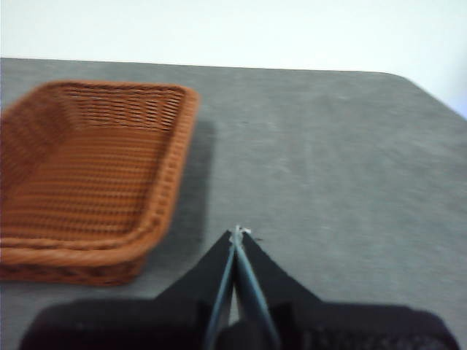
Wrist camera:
How far are the gripper fingertips from the basket @ (88, 175) (mm)?
Answer: 258 millimeters
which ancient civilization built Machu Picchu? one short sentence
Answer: Machu Picchu was built by the Inca.
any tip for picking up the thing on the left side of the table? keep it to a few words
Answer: Grip it gently by the rim
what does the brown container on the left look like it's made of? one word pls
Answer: Wicker
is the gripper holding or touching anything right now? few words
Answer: No, it looks empty
